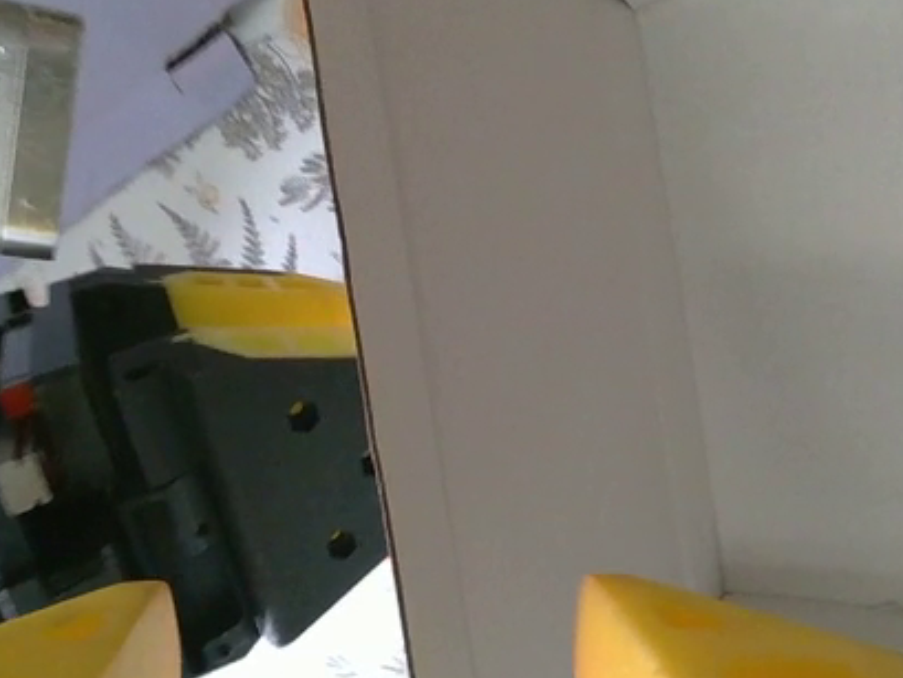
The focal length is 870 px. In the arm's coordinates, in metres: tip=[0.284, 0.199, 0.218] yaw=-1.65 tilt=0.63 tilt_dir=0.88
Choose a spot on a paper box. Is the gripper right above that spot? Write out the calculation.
Paper box: pixel (705, 230)
Going straight down, the gripper lands at: (705, 349)
Error right in the picture ≈ -0.001 m
Error up in the picture ≈ 0.037 m
Picture right, in the arm's axes = (cos(yaw), sin(yaw)) = (cos(-1.65), sin(-1.65)) = (-0.079, -0.997)
Picture up, in the arm's axes = (-sin(yaw), cos(yaw)) = (0.997, -0.079)
Move = error right × picture right + error up × picture up = -0.001 × (-0.079, -0.997) + 0.037 × (0.997, -0.079) = (0.037, -0.002) m
New position = tip + move = (0.284, 0.199) + (0.037, -0.002) = (0.321, 0.197) m
Length of the move = √(0.037² + (-0.002)²) = 0.037 m
Lined up (within 0.02 m)? 0.037 ≥ 0.02, so no
